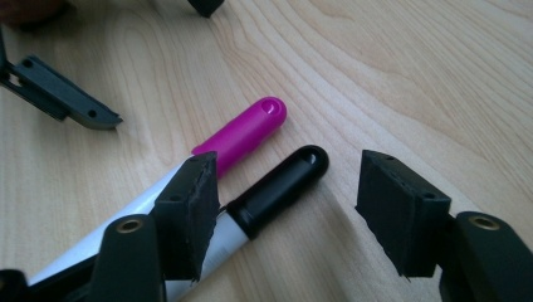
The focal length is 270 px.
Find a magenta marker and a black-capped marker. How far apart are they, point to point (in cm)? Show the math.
Magenta marker: pixel (235, 141), depth ~ 11.5 cm
Black-capped marker: pixel (249, 213), depth ~ 10.5 cm
Offset across the image ~ 2.8 cm
Depth offset = 11.5 - 10.5 = 1.0 cm
Distance = sqrt(offset across the image**2 + depth offset**2) = sqrt(2.8**2 + 1.0**2) = 3.0 cm
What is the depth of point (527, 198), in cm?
11.7
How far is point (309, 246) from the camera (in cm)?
11.0
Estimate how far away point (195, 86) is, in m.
0.15
